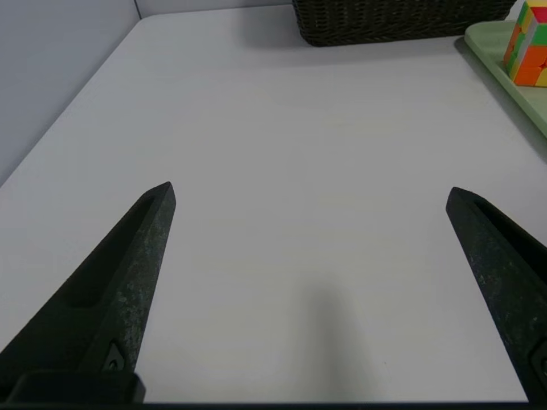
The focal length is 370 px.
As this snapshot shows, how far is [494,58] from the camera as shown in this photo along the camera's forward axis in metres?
0.372

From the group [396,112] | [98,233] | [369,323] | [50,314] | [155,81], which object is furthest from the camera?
[155,81]

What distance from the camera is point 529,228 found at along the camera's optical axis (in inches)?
8.57

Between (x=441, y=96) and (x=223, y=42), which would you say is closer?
(x=441, y=96)

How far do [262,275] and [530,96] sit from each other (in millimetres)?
290

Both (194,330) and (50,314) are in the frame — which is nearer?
(50,314)

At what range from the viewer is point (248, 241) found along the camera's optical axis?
232mm

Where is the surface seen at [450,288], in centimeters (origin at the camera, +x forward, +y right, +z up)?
(19.5, 9.6, -4.5)

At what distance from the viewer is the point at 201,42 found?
0.481 metres

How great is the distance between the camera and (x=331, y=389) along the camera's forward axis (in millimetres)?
164

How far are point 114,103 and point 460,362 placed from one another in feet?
1.226

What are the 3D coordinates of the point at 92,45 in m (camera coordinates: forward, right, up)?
(0.441, -0.217, 0.190)

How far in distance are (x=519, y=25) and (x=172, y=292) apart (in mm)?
379

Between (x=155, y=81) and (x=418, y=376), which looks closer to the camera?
(x=418, y=376)

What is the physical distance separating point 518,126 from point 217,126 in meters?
0.252

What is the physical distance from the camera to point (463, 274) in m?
0.200

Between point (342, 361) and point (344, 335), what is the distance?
13 millimetres

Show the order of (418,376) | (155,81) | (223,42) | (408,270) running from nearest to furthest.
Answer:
(418,376)
(408,270)
(155,81)
(223,42)

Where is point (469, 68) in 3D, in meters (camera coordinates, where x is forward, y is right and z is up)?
(0.366, 0.199, 0.138)

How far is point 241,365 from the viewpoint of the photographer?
0.579 feet

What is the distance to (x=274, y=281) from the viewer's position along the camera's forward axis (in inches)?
8.21

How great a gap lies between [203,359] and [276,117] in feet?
0.724

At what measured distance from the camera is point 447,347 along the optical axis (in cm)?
17.3
